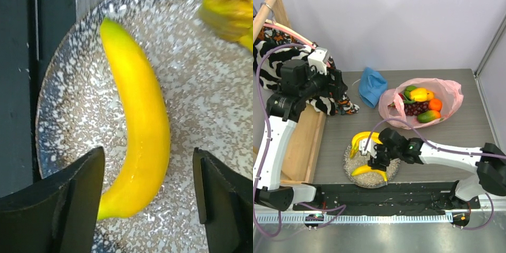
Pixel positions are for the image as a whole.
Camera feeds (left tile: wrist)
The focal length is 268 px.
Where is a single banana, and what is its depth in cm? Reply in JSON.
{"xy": [141, 125], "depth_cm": 19.9}
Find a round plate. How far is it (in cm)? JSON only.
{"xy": [207, 117], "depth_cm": 23.5}
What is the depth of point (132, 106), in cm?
20.1
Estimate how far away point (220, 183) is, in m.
0.097
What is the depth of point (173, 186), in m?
0.236
